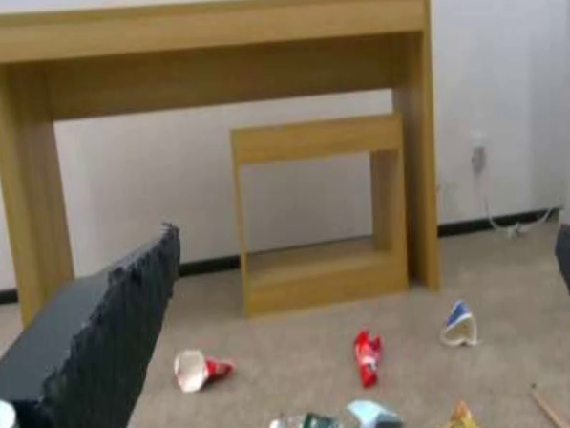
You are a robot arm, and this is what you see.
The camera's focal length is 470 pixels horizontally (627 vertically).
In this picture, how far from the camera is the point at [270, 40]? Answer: 1508 mm
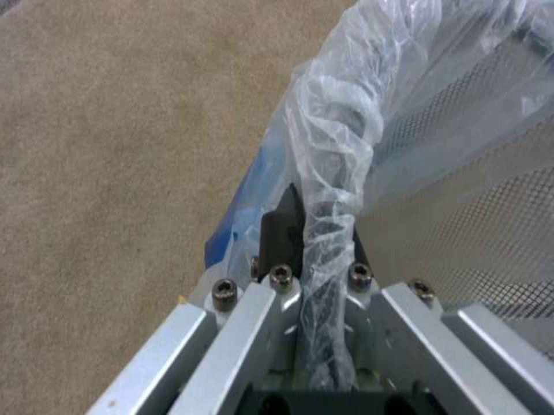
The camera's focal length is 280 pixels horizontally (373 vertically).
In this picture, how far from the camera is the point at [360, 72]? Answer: 127 mm
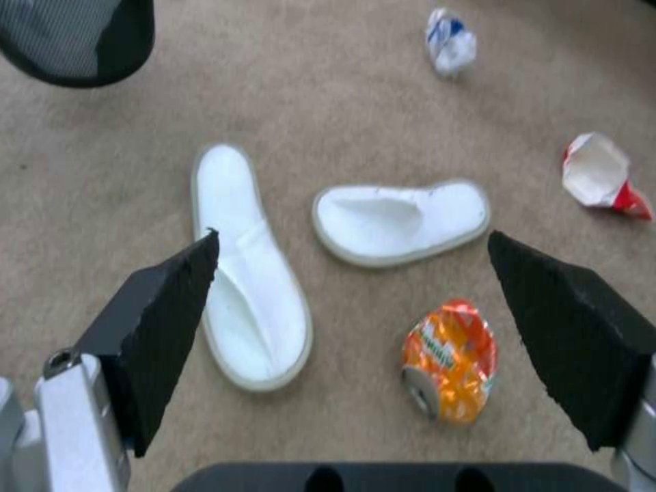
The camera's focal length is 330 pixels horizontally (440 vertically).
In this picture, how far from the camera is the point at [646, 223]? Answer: 550 mm
